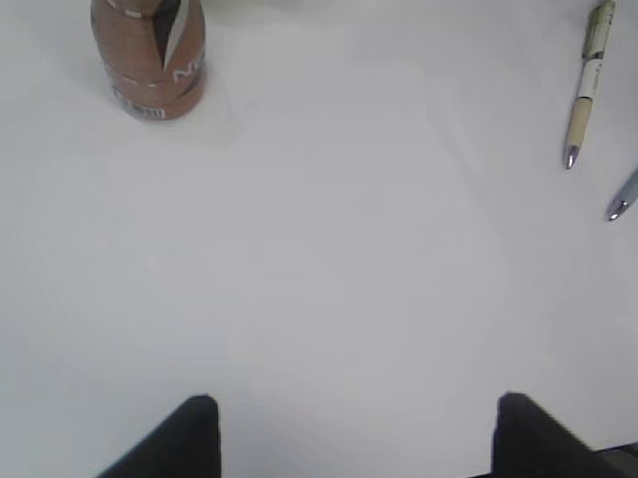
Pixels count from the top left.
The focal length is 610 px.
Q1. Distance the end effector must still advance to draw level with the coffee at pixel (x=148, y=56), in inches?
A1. About 8.8 inches along the axis.

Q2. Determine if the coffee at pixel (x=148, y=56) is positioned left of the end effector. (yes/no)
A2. Yes

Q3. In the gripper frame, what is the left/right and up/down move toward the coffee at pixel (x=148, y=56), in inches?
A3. You'd move 4.0 inches left and 2.6 inches up.

